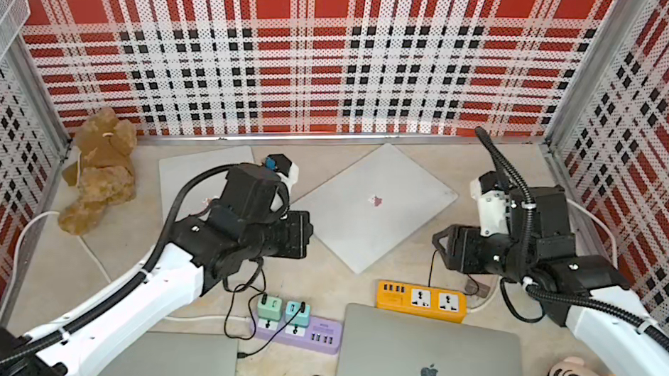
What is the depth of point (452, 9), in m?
1.03
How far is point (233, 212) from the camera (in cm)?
62.4
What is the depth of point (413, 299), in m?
0.94
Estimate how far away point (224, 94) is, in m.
1.21
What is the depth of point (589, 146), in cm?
115.3
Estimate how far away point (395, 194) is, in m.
1.12
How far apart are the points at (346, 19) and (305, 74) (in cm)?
16.3
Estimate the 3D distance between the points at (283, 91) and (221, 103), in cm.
15.2
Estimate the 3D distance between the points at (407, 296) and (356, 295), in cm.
9.4
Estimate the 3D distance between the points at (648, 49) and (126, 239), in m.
1.07
